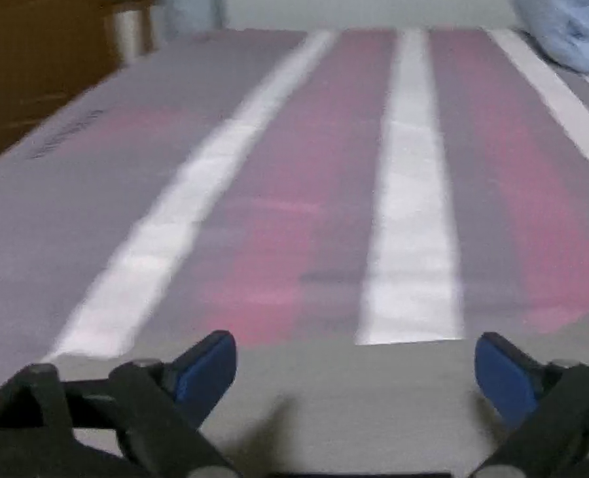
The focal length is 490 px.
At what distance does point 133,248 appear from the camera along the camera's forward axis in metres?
0.387

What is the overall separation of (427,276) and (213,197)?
218 millimetres

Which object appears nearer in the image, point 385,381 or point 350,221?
point 385,381

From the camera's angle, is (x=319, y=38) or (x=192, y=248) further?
(x=319, y=38)

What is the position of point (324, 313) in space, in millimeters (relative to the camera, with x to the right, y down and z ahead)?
(18, 46, 297)

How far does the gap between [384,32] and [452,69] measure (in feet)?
1.232

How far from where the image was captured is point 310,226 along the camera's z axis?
381 mm

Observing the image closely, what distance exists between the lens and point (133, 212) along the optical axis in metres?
0.437

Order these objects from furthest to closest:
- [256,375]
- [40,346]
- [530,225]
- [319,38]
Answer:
[319,38] > [530,225] > [40,346] > [256,375]

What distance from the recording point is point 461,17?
140.3 cm

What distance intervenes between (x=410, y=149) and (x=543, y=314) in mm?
255

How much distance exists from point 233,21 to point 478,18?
819 mm

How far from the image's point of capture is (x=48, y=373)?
93 mm

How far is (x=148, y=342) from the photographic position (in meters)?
0.293

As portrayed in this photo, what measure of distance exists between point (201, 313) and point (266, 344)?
5.5cm

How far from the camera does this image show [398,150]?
0.475m

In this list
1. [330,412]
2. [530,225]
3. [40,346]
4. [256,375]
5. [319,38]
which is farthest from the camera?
[319,38]

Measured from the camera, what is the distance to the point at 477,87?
62.4cm

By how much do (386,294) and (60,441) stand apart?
0.835ft

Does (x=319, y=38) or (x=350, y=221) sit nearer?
(x=350, y=221)

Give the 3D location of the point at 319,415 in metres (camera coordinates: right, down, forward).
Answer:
(0.011, 0.088, 0.231)

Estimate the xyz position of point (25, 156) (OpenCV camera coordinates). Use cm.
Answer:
(-36.9, -10.7, 58.5)

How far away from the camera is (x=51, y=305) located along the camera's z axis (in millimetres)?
334
